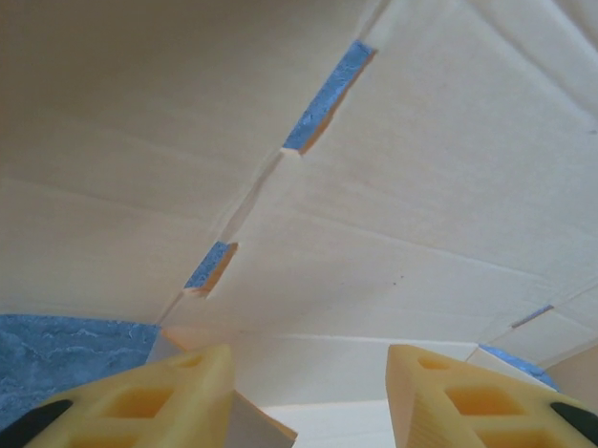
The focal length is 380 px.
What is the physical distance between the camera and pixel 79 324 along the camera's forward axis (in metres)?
0.18

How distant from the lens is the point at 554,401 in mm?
63

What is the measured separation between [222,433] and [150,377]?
25 mm

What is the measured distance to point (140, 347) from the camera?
0.620 ft

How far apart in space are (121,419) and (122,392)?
1.1cm

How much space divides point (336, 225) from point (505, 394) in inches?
2.31

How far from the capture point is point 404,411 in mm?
79

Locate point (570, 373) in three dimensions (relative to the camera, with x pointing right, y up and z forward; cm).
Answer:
(23.6, -12.9, 31.8)

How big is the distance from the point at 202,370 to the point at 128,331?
5.29 inches

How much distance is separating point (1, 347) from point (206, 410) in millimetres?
147

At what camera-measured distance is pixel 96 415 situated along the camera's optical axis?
0.201 ft

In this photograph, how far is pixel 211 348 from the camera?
0.09 meters

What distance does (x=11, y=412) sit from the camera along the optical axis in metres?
0.16

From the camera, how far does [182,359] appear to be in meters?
0.08

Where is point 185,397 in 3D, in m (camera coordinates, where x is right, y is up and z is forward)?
(-0.020, -0.031, 0.066)

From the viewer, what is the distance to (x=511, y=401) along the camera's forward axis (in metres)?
0.07

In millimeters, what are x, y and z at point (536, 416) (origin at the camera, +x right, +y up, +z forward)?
(38, -31, 58)
